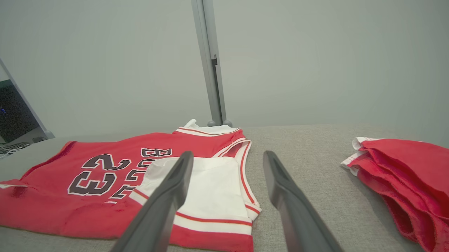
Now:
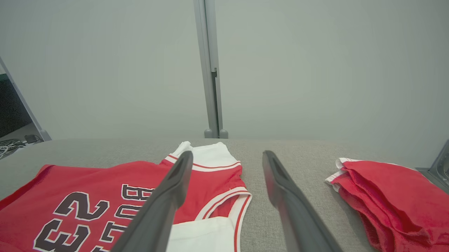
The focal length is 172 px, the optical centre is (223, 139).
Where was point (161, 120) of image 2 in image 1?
[163, 114]
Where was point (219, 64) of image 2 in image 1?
[219, 51]
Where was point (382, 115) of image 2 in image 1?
[398, 95]
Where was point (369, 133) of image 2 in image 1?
[383, 116]
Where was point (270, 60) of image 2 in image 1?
[273, 42]
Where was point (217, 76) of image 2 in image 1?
[218, 64]
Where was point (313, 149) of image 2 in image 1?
[324, 133]
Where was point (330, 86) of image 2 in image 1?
[340, 67]
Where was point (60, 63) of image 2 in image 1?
[58, 60]
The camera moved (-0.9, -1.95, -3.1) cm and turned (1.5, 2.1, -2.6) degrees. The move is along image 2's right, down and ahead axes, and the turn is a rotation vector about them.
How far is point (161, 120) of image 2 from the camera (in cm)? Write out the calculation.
Same point in image 1: (163, 114)
Lens distortion: small
Without the rotation = (163, 114) rotated by (-1.5, -2.1, 2.6) degrees = (157, 115)
Shift in y = 115 - 120 = -5 px, too small to triangulate
Depth by eye ≈ 81.5 cm
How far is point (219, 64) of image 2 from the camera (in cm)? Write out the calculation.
Same point in image 1: (219, 51)
Lens distortion: small
Without the rotation = (219, 51) rotated by (-1.5, -2.1, 2.6) degrees = (217, 56)
Shift in y = 56 - 64 = -8 px, too small to triangulate
Depth by eye ≈ 65.7 cm
